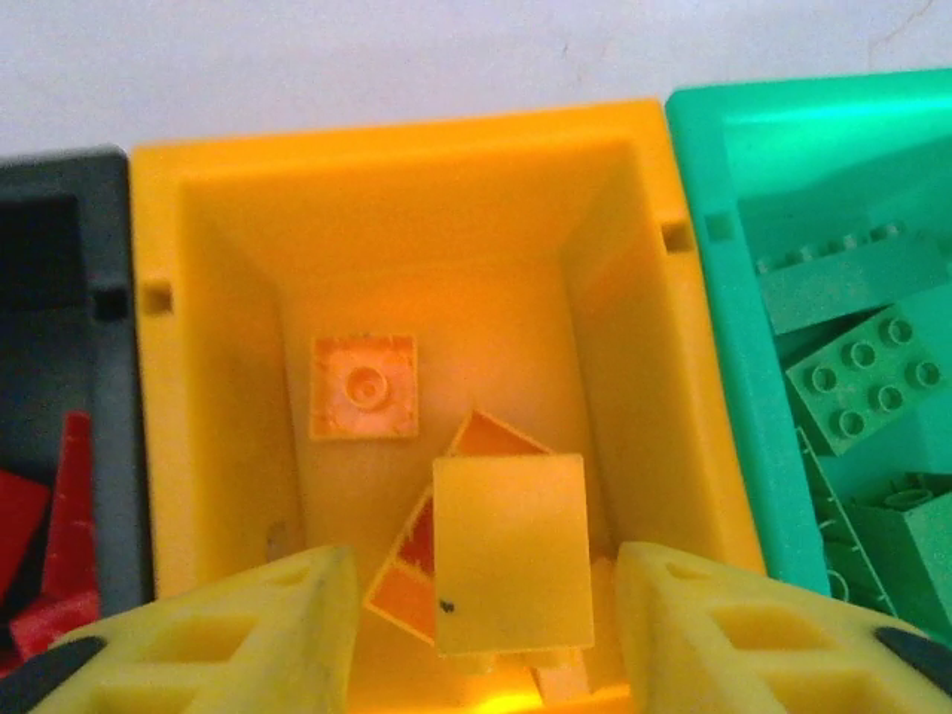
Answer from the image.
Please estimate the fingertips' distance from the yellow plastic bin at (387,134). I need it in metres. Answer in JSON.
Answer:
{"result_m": 0.093}
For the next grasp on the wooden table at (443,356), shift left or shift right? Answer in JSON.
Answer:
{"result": null}
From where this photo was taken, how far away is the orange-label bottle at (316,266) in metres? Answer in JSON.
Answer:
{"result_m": null}
